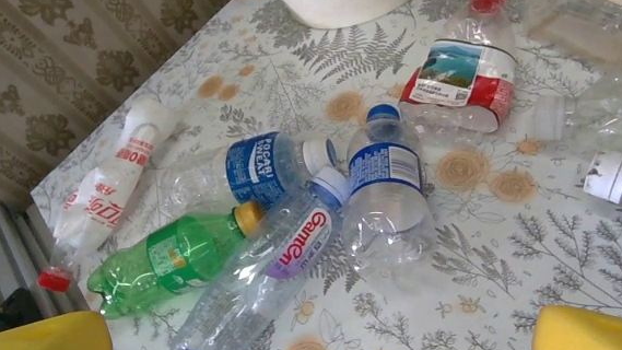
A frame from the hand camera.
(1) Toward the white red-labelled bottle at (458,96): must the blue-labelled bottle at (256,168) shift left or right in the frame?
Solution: Right
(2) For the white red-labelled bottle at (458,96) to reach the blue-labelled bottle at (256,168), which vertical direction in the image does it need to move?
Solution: Down
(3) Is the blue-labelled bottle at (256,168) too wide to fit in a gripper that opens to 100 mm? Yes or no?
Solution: No
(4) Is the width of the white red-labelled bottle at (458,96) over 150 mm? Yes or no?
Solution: No
